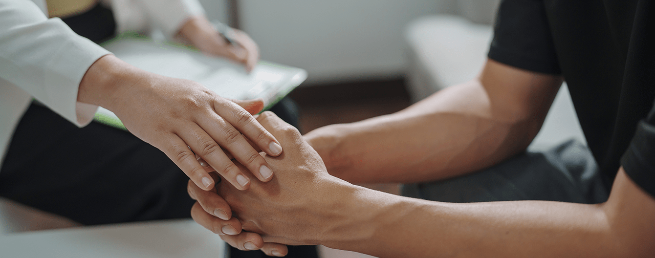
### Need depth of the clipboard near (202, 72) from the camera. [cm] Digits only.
61.2

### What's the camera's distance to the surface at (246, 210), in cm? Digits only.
43.5

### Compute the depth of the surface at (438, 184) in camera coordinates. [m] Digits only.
0.561

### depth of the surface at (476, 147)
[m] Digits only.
0.549

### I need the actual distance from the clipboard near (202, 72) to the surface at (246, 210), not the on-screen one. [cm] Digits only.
24.0

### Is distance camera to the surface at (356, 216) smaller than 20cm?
No.

